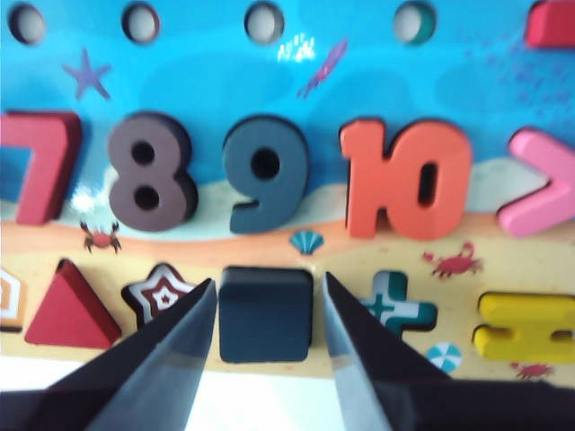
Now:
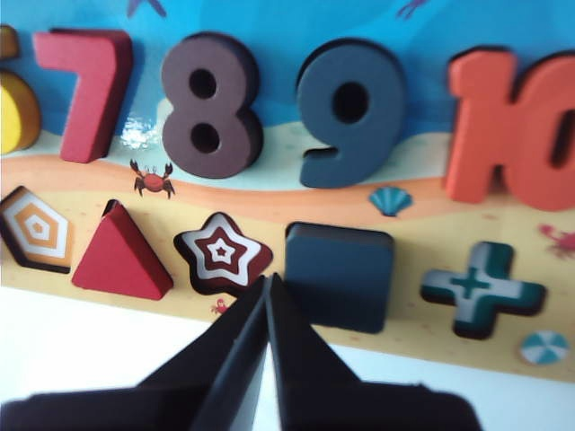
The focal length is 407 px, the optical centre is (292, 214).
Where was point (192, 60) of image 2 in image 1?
[133, 134]
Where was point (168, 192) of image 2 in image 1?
[115, 248]
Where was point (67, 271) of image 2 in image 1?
[19, 330]
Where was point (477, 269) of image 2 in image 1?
[382, 295]
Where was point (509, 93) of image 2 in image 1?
[384, 153]
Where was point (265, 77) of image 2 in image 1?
[196, 146]
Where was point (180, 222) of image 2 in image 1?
[126, 274]
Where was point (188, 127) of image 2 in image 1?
[131, 189]
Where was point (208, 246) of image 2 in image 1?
[154, 295]
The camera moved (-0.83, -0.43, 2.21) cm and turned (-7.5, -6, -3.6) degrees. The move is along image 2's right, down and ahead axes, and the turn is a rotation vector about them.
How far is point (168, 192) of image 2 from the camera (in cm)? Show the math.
In image 1: (115, 248)
Lens distortion: small
Corrected for the turn = (115, 248) rotated by (7.5, 6, 3.6) degrees = (164, 185)
Disparity in y = 185 − 192 = -7 px, too small to triangulate
Depth ≈ 12.9 cm
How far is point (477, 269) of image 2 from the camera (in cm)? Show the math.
In image 1: (382, 295)
Lens distortion: small
Corrected for the turn = (382, 295) rotated by (7.5, 6, 3.6) degrees = (422, 249)
Disparity in x = 422 − 477 = -55 px
Pixels from centre = 422 − 292 = 130 px
Depth = (focal length × move right − pixels from centre × move ahead) ÷ disparity = (407 × (-0.83) − 130 × 2.21) ÷ (-55) = (-337.81 − 287.3) ÷ (-55) = -625.11 ÷ (-55) = 11.4 cm
